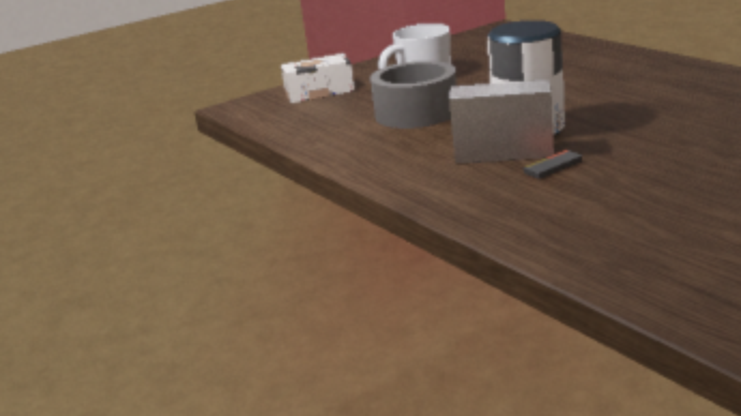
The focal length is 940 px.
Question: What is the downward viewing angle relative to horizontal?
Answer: about 24°

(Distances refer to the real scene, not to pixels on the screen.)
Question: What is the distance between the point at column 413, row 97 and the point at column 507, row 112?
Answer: about 153 millimeters

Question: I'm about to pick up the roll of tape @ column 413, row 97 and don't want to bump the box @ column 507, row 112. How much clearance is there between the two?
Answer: about 88 millimeters

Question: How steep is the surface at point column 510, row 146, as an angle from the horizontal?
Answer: about 90°

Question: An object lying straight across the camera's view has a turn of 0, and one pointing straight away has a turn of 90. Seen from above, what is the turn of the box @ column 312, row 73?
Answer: about 16°

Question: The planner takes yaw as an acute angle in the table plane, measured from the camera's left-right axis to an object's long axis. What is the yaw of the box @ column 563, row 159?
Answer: about 34°

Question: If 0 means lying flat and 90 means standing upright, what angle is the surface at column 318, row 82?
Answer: about 90°

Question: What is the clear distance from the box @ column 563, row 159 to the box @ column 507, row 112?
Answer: about 6 millimeters

